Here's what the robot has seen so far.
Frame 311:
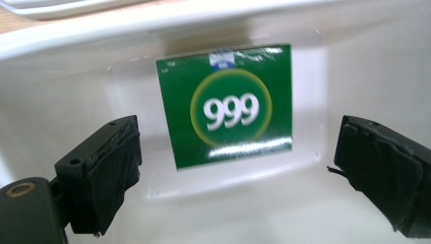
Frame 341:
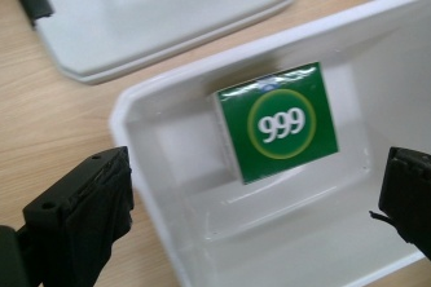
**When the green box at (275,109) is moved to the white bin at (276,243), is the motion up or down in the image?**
Down

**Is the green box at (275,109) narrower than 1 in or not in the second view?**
No

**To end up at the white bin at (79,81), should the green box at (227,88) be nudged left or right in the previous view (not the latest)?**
Left

